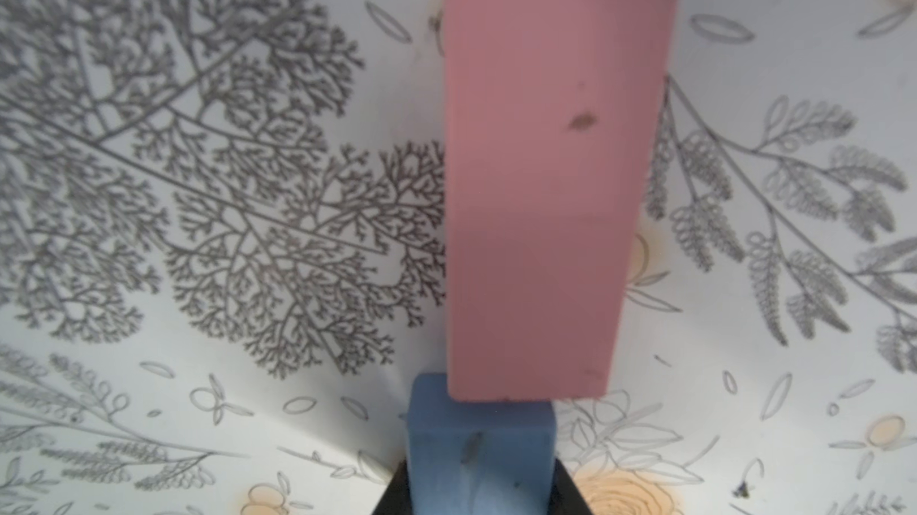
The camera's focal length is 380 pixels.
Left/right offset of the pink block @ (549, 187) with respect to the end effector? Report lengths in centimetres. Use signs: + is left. -1.1
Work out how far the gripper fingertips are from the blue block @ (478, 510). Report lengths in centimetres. 1.7
